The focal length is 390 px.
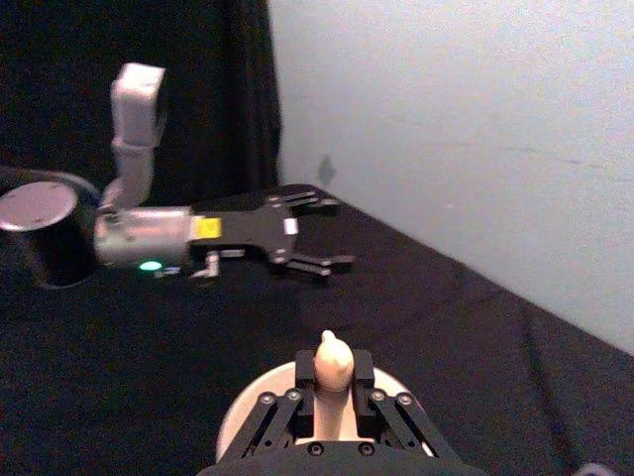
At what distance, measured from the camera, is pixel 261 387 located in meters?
0.28

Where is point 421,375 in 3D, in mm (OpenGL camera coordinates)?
(102, -131, -371)

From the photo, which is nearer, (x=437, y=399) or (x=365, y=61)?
(x=437, y=399)

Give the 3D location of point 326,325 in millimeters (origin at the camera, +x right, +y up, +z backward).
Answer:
(13, -99, -442)

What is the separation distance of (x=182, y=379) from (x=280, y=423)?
0.28 meters

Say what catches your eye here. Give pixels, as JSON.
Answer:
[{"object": "cup", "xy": [237, 417]}]

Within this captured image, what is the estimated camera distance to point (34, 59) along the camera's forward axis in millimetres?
723

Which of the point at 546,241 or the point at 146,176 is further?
the point at 546,241

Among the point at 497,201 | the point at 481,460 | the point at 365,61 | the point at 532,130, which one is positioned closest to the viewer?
the point at 481,460

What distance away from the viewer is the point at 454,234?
1.848 feet

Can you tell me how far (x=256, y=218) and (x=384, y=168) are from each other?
13.91 inches

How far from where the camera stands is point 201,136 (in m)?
0.93

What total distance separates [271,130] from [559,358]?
0.77 m

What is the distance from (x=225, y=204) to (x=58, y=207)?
1.610ft

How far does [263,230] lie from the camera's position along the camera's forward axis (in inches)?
14.26

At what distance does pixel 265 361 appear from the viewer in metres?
0.39

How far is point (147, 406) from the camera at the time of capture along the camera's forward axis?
13.27 inches

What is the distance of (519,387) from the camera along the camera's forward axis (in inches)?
13.94
